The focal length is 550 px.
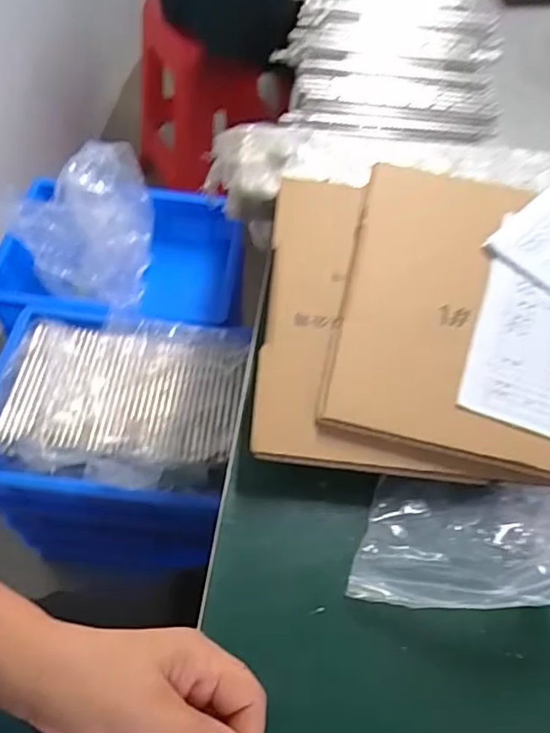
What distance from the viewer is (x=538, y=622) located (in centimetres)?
35.8

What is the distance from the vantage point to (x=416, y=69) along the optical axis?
643 millimetres

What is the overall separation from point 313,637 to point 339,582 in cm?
3.8

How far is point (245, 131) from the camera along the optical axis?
1.907 ft

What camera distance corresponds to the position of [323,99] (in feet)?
2.005

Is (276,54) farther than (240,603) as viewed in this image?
Yes

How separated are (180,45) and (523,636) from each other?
4.837 feet

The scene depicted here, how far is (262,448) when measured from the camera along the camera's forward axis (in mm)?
380

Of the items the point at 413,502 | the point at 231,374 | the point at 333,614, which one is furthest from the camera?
the point at 231,374

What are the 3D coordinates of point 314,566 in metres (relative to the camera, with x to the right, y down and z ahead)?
(0.026, 0.134, 0.363)

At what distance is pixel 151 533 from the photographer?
2.716 ft

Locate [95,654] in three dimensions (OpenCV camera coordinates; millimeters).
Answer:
(-91, 146, 268)

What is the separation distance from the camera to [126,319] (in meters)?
0.896

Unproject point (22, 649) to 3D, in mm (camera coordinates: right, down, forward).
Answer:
(-126, 142, 263)

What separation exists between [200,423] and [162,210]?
52.8 centimetres

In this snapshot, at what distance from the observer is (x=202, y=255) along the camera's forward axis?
117.6cm

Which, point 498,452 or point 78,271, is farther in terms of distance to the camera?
point 78,271

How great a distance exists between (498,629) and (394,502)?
0.101 meters

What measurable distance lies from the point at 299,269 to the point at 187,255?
649 mm

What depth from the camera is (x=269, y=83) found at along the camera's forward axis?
142.3 cm

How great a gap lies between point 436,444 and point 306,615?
0.476 ft

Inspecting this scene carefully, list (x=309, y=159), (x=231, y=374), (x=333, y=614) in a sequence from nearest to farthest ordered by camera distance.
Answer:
(x=333, y=614) < (x=309, y=159) < (x=231, y=374)

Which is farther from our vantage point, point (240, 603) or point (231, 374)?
point (231, 374)
